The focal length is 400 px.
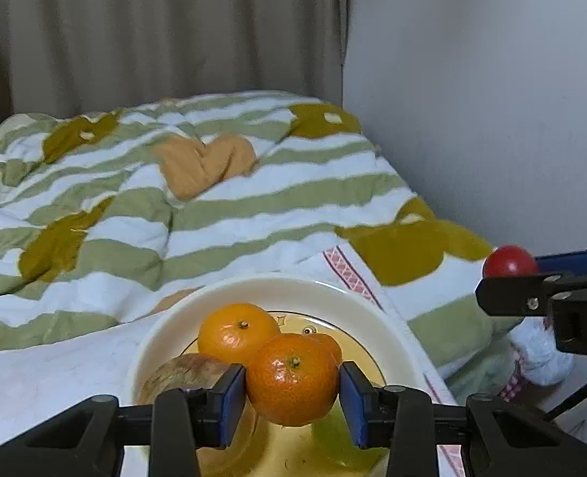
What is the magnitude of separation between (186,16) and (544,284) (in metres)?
1.291

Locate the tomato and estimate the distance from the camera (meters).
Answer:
[508,259], 0.177 meters

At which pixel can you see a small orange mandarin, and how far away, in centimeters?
(292, 379), 13.7 centimeters

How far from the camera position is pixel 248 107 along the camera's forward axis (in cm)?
110.2

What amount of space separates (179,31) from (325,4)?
0.468 m

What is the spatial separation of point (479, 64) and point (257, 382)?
32.72 inches

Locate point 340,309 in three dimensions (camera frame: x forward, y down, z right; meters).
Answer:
(0.314, 0.056, 0.037)

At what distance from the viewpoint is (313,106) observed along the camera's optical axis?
1100 millimetres

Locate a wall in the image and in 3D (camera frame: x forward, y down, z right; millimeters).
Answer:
(534, 67), at (600, -330, 442)

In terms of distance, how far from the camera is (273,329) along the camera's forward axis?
0.268 meters

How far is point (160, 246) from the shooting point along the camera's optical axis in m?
0.662

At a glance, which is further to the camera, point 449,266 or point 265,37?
point 265,37

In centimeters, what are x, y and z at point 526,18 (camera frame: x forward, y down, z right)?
(57.4, -42.4, 42.7)

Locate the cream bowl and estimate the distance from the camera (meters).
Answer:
(362,305), 0.305 meters

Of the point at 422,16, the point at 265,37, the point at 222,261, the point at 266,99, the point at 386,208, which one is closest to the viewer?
the point at 222,261

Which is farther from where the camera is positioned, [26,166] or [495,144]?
[26,166]

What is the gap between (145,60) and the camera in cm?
116.4

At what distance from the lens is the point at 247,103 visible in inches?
44.13

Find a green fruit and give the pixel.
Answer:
[336, 439]

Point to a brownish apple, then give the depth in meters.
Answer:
[179, 375], 0.210 meters

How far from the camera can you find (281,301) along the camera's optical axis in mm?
325

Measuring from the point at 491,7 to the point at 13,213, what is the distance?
107.4 centimetres

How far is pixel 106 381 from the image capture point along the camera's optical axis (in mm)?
275
